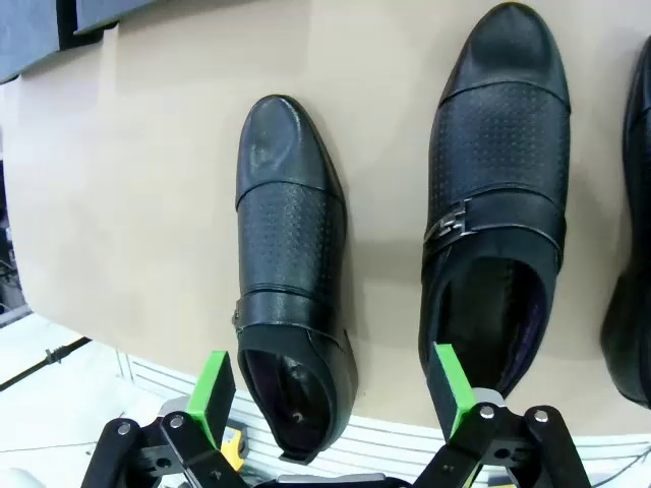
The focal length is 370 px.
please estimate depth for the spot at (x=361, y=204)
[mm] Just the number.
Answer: 278
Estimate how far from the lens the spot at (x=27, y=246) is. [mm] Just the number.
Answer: 450
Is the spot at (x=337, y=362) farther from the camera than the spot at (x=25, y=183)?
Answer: No.
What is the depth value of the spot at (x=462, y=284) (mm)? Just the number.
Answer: 199
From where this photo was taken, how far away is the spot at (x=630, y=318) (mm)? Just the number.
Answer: 182
